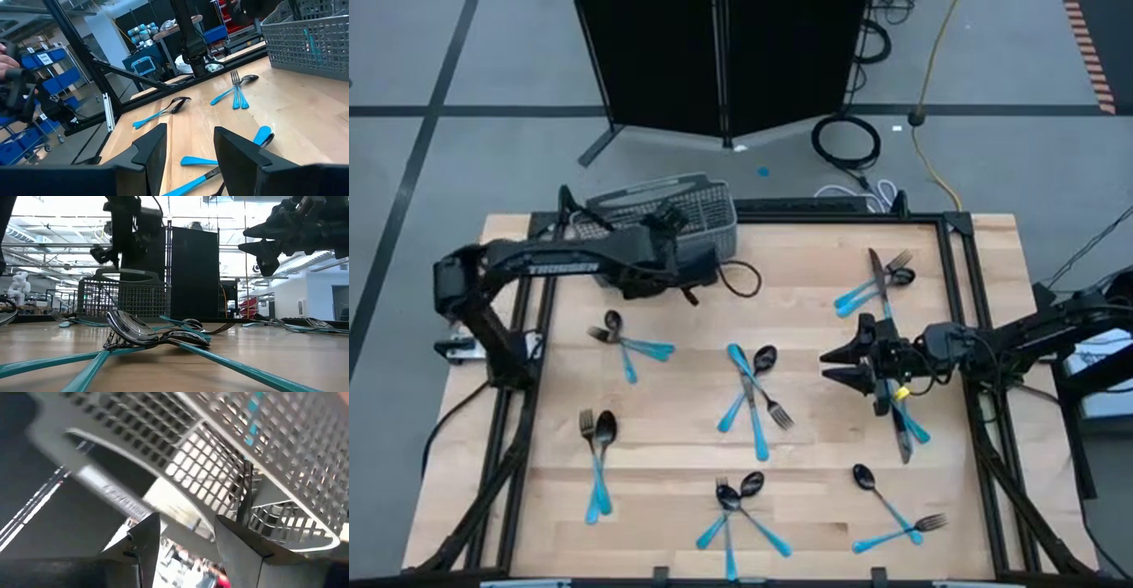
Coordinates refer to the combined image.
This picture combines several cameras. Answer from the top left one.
lateral correction for the basket located at (311, 37):
Right.
the basket located at (311, 37) camera range:
37 cm.
Image vertical correction to aim the gripper at the basket located at (311, 37):
Up.
